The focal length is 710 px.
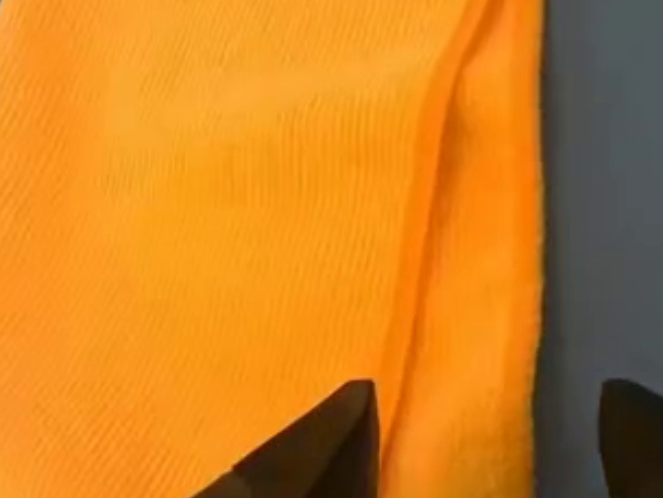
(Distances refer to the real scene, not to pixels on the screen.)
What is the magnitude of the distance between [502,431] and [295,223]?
0.062 metres

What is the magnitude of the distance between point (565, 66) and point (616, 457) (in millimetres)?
96

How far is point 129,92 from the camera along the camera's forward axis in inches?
7.16

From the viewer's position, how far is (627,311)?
0.443ft

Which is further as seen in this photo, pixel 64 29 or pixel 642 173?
pixel 64 29

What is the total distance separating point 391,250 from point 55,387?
84mm

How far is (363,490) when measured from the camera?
0.090 m

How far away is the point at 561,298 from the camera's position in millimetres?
142

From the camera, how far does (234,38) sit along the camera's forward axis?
0.174m

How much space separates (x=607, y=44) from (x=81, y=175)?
12.7 centimetres

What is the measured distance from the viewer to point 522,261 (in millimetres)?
139

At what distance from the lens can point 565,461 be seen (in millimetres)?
132

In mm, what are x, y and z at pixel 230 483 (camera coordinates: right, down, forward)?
(-10, 24, 73)

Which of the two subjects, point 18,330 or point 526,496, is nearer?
point 526,496

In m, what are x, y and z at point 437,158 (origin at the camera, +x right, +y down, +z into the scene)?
(0.022, -0.019, 0.147)

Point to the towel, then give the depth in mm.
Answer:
[201, 221], 164 mm

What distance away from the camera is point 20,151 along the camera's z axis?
18.4 centimetres
